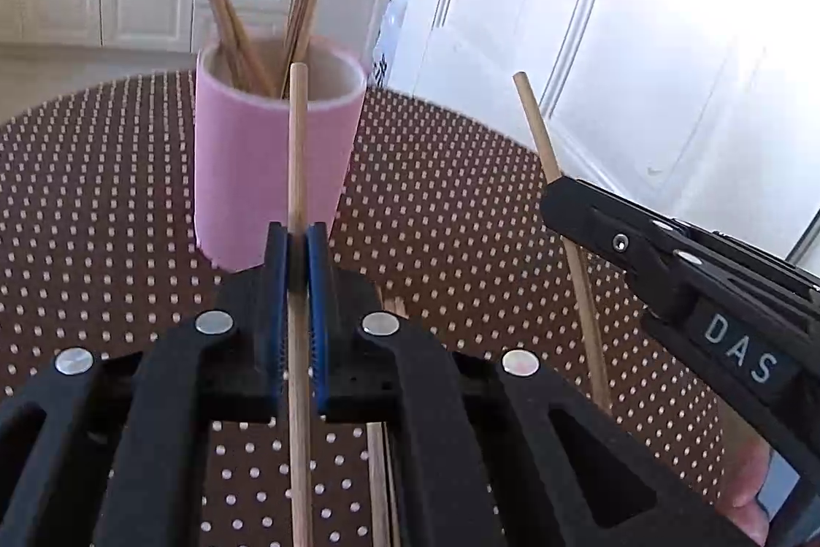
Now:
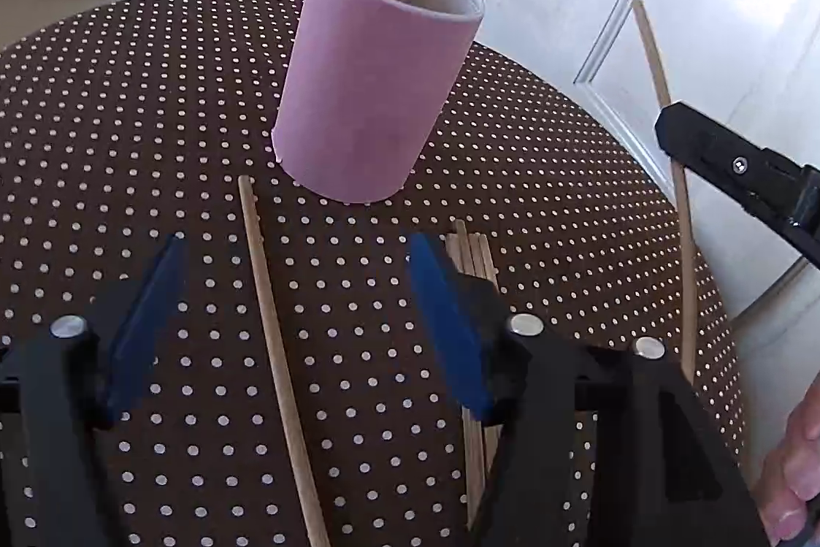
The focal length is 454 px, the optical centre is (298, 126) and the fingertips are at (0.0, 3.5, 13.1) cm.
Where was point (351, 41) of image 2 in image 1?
[230, 140]
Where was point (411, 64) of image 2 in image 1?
[285, 154]
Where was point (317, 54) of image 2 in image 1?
[208, 153]
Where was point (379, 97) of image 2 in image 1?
[264, 187]
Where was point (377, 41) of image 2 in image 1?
[249, 139]
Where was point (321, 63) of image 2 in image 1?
[212, 162]
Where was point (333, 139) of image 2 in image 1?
[233, 225]
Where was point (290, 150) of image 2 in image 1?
[205, 235]
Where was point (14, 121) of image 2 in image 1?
out of view
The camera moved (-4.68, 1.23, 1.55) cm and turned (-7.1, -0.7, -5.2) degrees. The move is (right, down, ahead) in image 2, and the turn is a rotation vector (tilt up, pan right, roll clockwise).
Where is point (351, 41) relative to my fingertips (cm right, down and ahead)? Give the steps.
Match in image 1: (230, 140)
Lens distortion: small
Corrected for the turn = (230, 140) rotated by (7.1, 0.7, 5.2) degrees = (237, 78)
Shift in x = 237 - 351 = -114 px
Pixels from centre = 237 - 298 = -61 px
Depth = (focal length * move right - pixels from centre * move ahead) / shift = (454 * (-4.68) - (-61) * 1.55) / (-114) = (-2124.72 - (-94.55)) / (-114) = -2030.17 / (-114) = 17.8 cm
Right of the camera = (x - centre x) * depth / focal length = (351 - 298) * 17.8 / 454 = 2.1 cm
Down from the camera = (y - centre y) * depth / focal length = (41 - 126) * 17.8 / 454 = -3.3 cm
From the fingertips = (right, down, depth) - fingertips = (2.1, -3.3, 17.8) - (0.0, 3.5, 13.1) = (2.1, -6.8, 4.7) cm
Is that point where the fingertips would close? no
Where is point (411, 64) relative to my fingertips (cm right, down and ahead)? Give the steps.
Match in image 1: (285, 154)
Lens distortion: small
Corrected for the turn = (285, 154) rotated by (7.1, 0.7, 5.2) degrees = (291, 97)
Shift in x = 291 - 411 = -120 px
Pixels from centre = 291 - 298 = -7 px
Depth = (focal length * move right - pixels from centre * move ahead) / shift = (454 * (-4.68) - (-7) * 1.55) / (-120) = (-2124.72 - (-10.85)) / (-120) = -2113.87 / (-120) = 17.6 cm
Right of the camera ≈ 4.5 cm
Down from the camera ≈ -2.5 cm
From the fingertips = (right, down, depth) - fingertips = (4.5, -2.5, 17.6) - (0.0, 3.5, 13.1) = (4.5, -6.0, 4.5) cm
Is that point where the fingertips would close? no
